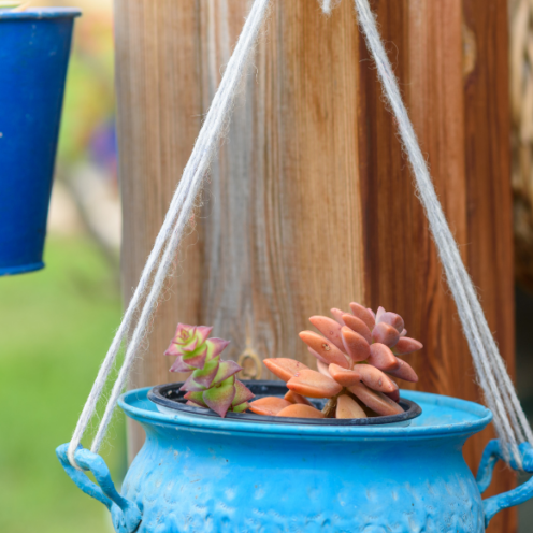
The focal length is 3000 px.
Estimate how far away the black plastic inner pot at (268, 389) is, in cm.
134.2
